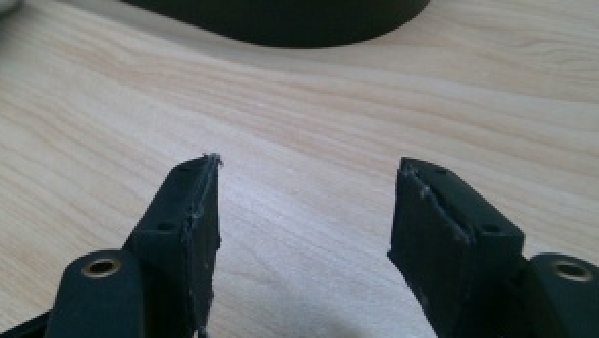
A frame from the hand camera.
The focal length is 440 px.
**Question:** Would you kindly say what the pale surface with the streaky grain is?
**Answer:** A wood-grain tabletop

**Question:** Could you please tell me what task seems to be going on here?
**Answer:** No clear task; gripper open, empty

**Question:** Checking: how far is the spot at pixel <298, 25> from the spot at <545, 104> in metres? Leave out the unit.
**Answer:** 0.106

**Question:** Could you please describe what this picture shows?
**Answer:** Two dark gripper fingers are held apart over a light wood-grain surface, with the curved edge of a dark object at the top.

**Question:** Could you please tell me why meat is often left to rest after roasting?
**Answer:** Resting helps the meat keep more of its juices when it is cut.

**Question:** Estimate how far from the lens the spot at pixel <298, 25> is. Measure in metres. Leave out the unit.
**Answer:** 0.191

